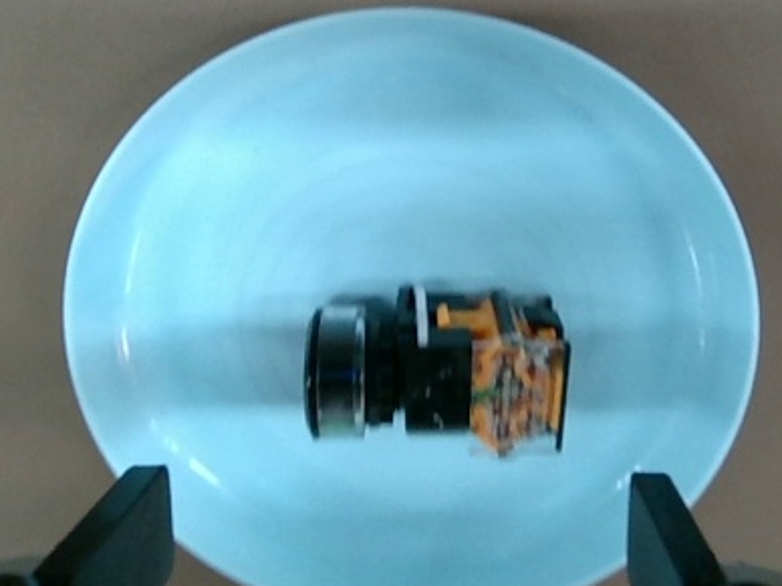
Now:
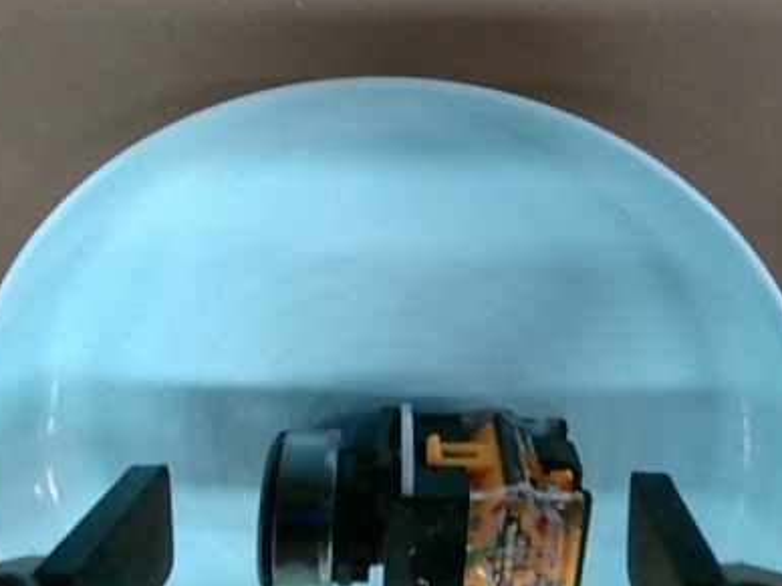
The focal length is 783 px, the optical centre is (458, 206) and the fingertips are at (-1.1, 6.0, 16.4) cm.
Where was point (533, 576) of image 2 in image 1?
[525, 414]
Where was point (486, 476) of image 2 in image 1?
[486, 334]
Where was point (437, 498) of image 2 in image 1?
[446, 347]
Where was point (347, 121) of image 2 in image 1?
[367, 49]
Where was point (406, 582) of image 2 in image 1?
[423, 420]
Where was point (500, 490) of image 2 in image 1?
[497, 341]
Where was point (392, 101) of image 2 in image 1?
[408, 30]
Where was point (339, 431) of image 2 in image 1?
[365, 306]
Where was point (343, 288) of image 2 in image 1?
[367, 190]
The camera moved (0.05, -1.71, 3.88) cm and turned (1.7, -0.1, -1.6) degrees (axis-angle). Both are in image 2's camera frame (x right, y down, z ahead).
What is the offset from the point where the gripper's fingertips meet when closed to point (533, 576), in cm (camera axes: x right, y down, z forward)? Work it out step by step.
Match in image 1: (525, 414)
Lens distortion: small
Without the rotation = (525, 414) rotated by (-1.7, 0.1, 1.6) degrees = (521, 441)
Parallax in y = 441 - 576 = -135 px
Pixels from centre = 441 - 206 = 235 px
Depth = (focal length * move down - pixels from centre * move ahead) / parallax = (783 * (-1.71) - 235 * 3.88) / (-135) = (-1338.93 - 911.8) / (-135) = -2250.73 / (-135) = 16.7 cm
Right of the camera = (x - centre x) * depth / focal length = (533 - 458) * 16.7 / 783 = 1.6 cm
Down from the camera = (y - centre y) * depth / focal length = (576 - 206) * 16.7 / 783 = 7.9 cm
From the fingertips = (right, down, depth) - fingertips = (1.6, 7.9, 16.7) - (-1.1, 6.0, 16.4) = (2.7, 1.9, 0.3) cm
Is that point where the fingertips would close? no
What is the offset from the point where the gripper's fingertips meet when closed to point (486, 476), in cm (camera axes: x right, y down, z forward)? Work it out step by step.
Match in image 1: (486, 334)
Lens distortion: small
Without the rotation = (486, 334) rotated by (-1.7, 0.1, 1.6) degrees = (484, 359)
Parallax in y = 359 - 476 = -117 px
Pixels from centre = 359 - 206 = 153 px
Depth = (focal length * move down - pixels from centre * move ahead) / parallax = (783 * (-1.71) - 153 * 3.88) / (-117) = (-1338.93 - 593.64) / (-117) = -1932.57 / (-117) = 16.5 cm
Right of the camera = (x - centre x) * depth / focal length = (486 - 458) * 16.5 / 783 = 0.6 cm
Down from the camera = (y - centre y) * depth / focal length = (476 - 206) * 16.5 / 783 = 5.7 cm
From the fingertips = (right, down, depth) - fingertips = (0.6, 5.7, 16.5) - (-1.1, 6.0, 16.4) = (1.7, -0.3, 0.1) cm
Is that point where the fingertips would close? yes
